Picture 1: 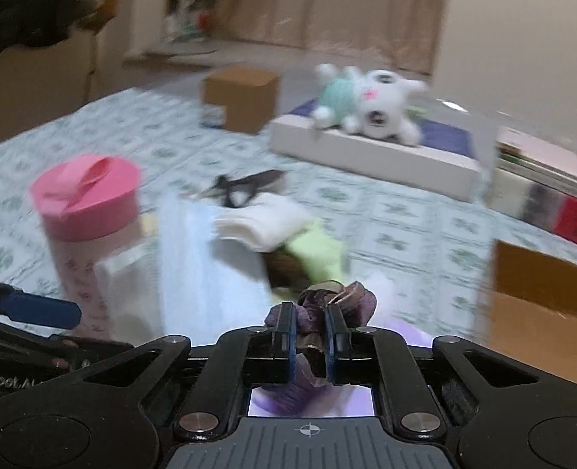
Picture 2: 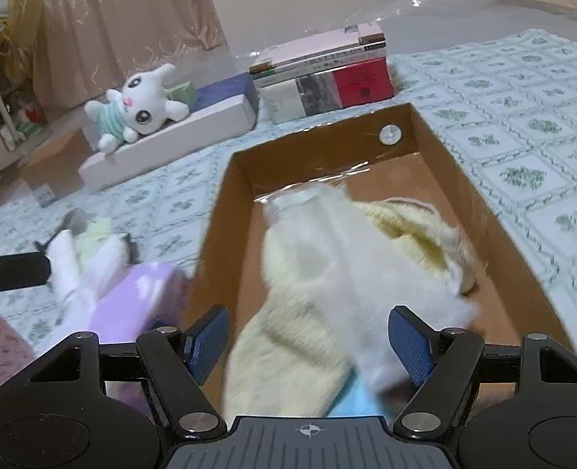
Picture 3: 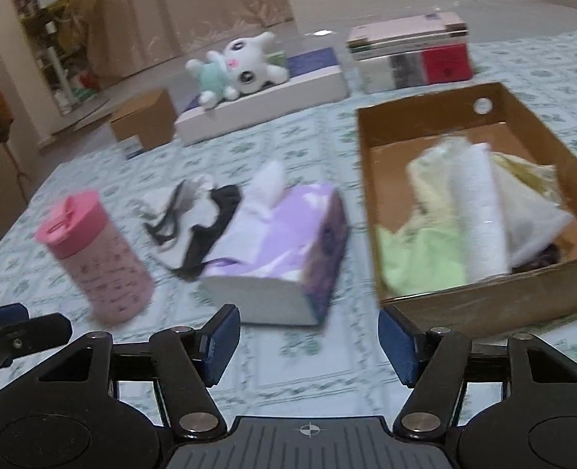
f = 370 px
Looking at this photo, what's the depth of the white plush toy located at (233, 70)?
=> approximately 68.7cm
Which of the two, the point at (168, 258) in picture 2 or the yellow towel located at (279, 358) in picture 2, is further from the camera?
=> the point at (168, 258) in picture 2
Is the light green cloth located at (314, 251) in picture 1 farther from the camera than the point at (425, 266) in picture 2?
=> yep
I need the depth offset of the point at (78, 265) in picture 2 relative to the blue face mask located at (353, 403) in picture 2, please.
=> approximately 15.0cm
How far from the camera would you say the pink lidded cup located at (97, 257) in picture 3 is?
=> approximately 36.8cm
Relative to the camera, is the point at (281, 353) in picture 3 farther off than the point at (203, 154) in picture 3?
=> nope
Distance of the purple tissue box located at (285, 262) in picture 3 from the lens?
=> approximately 29.7cm
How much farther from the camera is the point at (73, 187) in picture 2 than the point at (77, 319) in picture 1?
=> 50.6cm
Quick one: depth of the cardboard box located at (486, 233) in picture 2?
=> approximately 24.4cm
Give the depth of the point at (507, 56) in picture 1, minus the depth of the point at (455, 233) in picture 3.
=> 81.3cm
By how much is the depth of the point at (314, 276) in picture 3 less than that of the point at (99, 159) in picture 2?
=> 34.4cm
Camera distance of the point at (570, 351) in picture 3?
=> approximately 21.6cm
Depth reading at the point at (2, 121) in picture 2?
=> approximately 166.3cm
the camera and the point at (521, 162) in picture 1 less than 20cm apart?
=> nope
